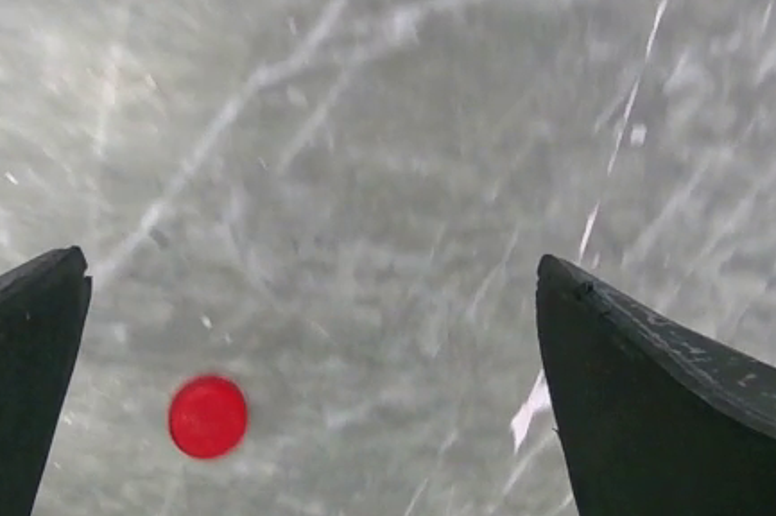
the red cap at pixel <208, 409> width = 3.1 centimeters.
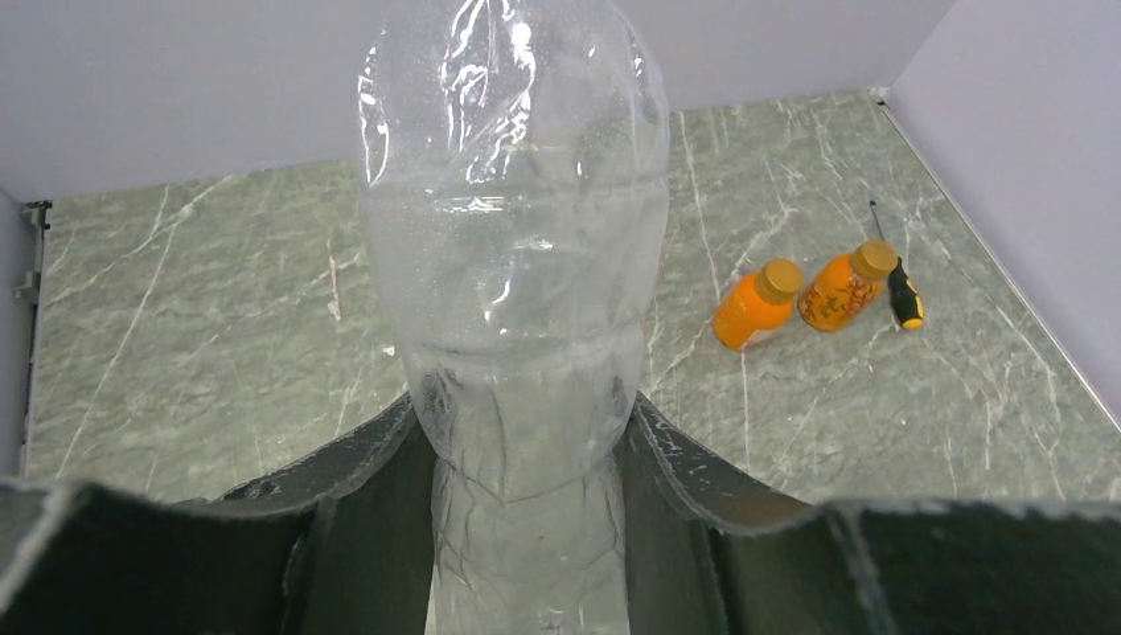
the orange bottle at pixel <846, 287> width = 6.0 centimeters.
